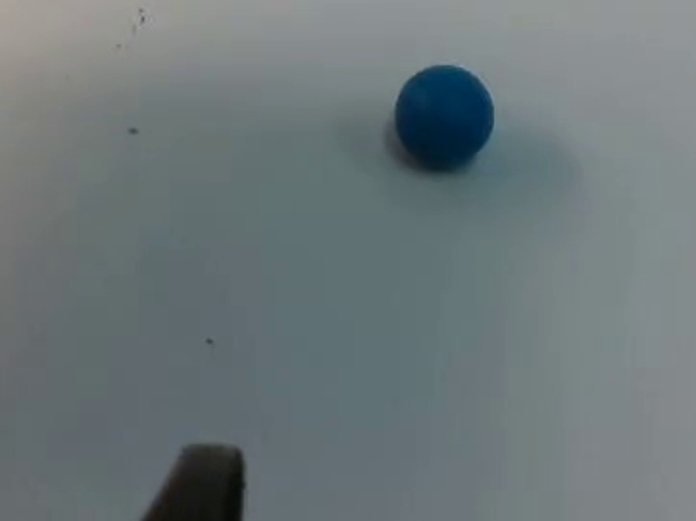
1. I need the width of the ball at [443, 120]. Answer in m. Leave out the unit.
0.043
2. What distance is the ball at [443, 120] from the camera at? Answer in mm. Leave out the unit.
488
